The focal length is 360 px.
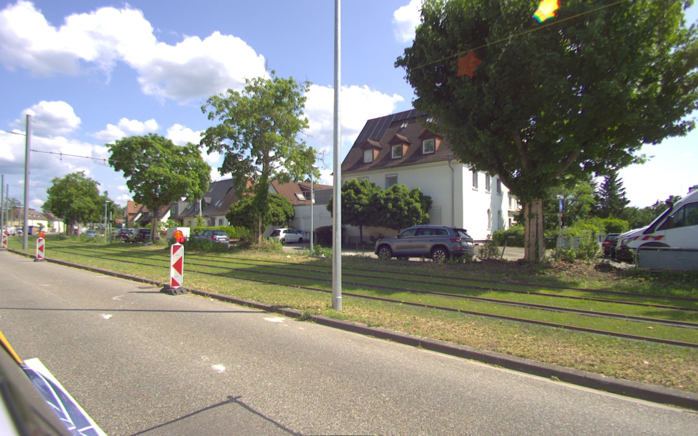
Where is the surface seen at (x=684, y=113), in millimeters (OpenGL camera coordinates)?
(9948, 2927, -10593)

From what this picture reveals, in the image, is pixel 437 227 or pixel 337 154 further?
pixel 437 227

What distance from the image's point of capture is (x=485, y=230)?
97.0 ft

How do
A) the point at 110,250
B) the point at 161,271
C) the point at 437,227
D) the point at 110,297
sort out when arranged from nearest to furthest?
the point at 110,297 < the point at 161,271 < the point at 437,227 < the point at 110,250

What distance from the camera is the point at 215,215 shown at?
56.3 metres

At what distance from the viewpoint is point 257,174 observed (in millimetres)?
27196

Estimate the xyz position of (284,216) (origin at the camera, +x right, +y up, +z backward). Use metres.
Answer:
(-6.46, -0.01, -39.61)

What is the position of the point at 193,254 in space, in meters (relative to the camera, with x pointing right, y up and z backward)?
(-10.73, -2.60, -25.95)

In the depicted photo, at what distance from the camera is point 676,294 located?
8.92 metres

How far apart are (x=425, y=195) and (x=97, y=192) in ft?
194

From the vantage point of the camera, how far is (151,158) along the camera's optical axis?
33023 millimetres

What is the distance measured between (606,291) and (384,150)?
25.4m

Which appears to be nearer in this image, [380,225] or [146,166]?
[380,225]

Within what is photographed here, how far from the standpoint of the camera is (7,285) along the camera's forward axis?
41.0ft

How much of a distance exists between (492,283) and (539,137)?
4.86 m

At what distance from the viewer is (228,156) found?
2533 cm

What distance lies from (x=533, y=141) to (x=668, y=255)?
4.94 m

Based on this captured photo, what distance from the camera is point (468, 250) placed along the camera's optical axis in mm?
15135

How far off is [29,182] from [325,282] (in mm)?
28055

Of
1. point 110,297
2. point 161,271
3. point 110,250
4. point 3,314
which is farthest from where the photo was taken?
point 110,250

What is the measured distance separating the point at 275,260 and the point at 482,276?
12.3 m

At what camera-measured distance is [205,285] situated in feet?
39.4

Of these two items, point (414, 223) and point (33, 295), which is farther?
point (414, 223)
